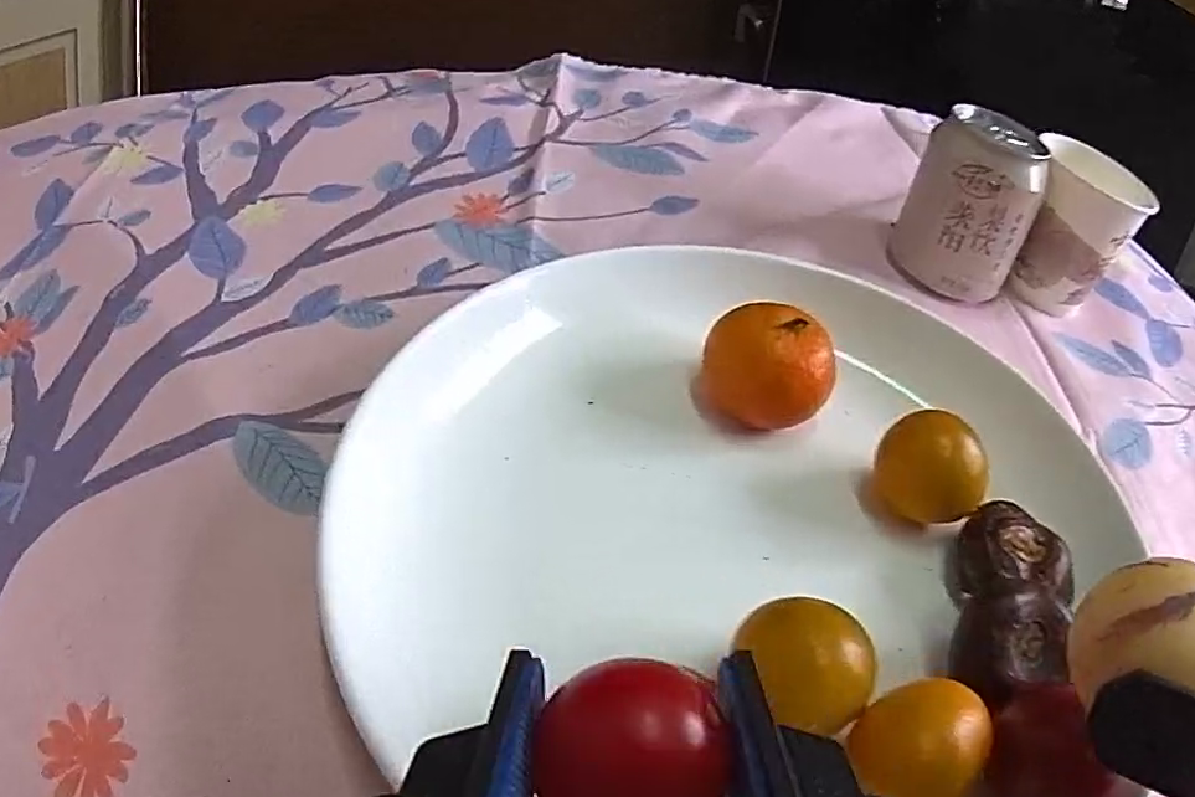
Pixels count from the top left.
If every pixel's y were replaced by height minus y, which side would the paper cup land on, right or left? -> right
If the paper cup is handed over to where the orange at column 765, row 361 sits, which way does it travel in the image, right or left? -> left
